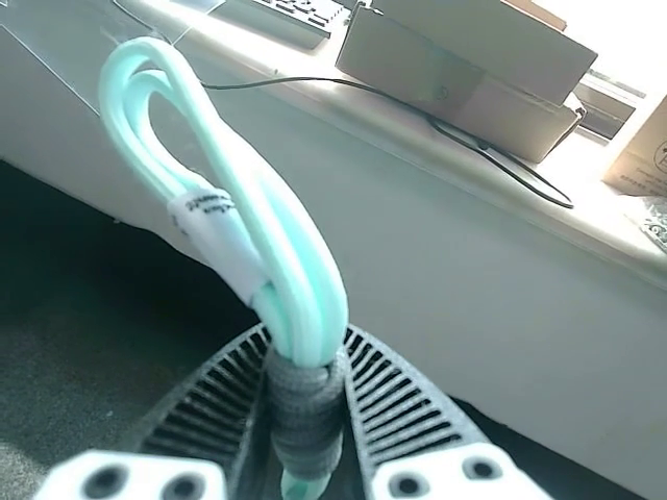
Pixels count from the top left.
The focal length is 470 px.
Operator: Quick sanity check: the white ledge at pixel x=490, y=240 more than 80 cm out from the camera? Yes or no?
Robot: No.
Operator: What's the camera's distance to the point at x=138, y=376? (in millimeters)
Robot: 447 mm.
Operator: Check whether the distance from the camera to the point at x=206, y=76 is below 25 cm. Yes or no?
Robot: No.
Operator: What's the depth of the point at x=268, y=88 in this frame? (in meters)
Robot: 0.397 m.
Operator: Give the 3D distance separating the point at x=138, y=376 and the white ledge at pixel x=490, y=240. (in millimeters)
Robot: 347 mm.
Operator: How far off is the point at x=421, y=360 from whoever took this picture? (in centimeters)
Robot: 47.8 cm.
